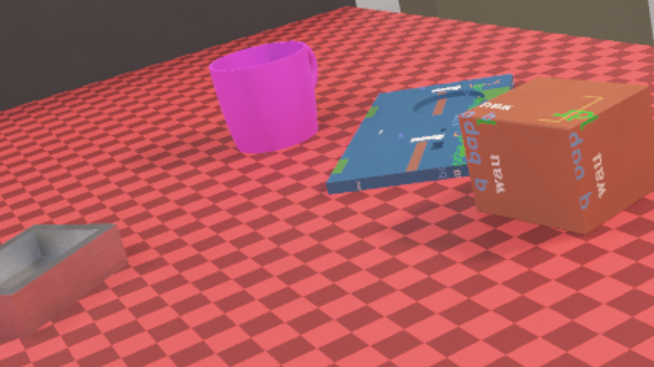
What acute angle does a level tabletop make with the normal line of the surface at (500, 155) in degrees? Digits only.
0
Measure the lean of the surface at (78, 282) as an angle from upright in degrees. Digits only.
0
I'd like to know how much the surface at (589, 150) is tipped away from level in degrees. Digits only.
90
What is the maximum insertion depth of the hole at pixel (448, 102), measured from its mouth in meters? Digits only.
0.004
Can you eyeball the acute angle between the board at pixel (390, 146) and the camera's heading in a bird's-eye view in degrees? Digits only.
18
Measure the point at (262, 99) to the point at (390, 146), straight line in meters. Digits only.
0.110
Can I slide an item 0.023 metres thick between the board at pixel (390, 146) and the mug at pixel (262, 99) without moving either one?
yep
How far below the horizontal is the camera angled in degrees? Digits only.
19
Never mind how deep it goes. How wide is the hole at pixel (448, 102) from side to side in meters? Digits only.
0.052
